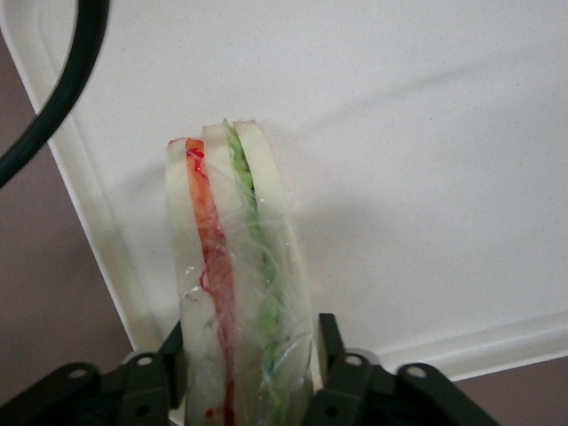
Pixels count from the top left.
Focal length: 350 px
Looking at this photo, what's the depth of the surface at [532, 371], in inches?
It's roughly 7.9 inches from the lens.
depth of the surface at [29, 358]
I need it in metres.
About 0.210 metres.
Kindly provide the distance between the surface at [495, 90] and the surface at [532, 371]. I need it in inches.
That's roughly 6.3 inches.
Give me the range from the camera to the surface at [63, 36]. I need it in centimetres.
It's roughly 17.0 centimetres from the lens.
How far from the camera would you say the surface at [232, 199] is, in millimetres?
Depth: 129 millimetres.
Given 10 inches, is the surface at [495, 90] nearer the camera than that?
yes
